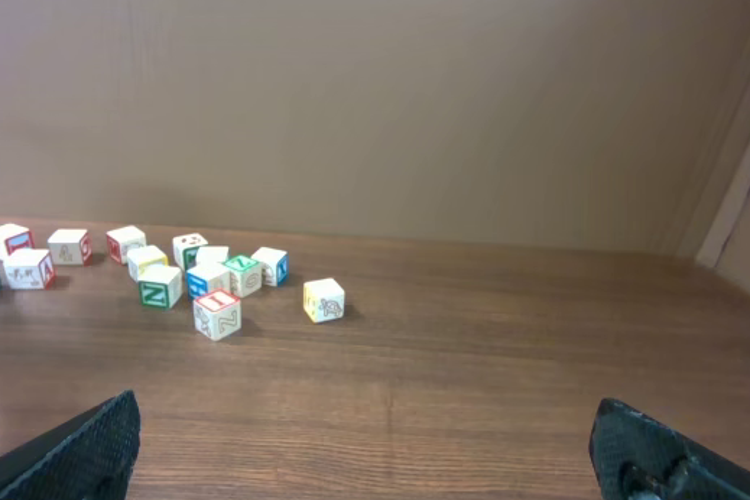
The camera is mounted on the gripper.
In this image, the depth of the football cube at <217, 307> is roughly 40cm.
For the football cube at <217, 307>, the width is 4cm.
